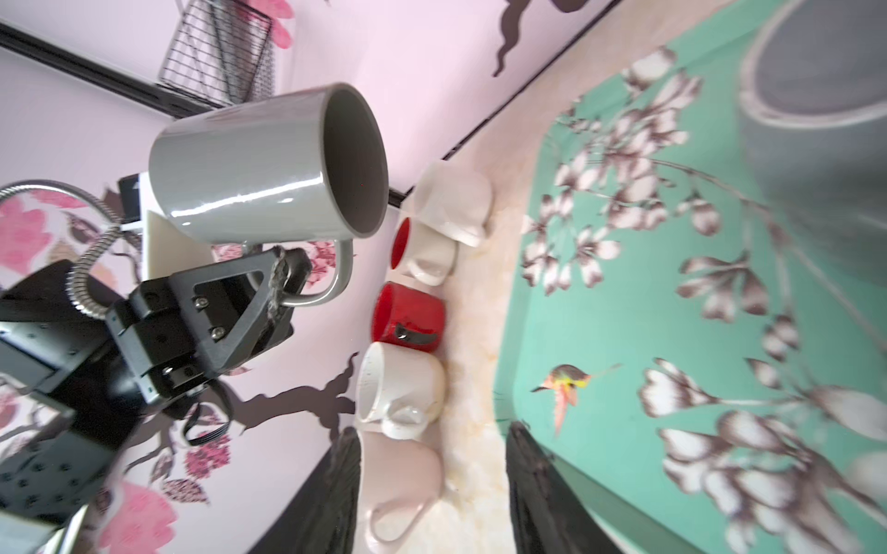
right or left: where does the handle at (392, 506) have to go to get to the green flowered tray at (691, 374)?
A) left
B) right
B) right
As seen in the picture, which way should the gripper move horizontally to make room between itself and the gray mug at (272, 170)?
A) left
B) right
B) right
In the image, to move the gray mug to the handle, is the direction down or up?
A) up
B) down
B) down
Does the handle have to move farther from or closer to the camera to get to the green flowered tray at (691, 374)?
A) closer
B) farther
A) closer
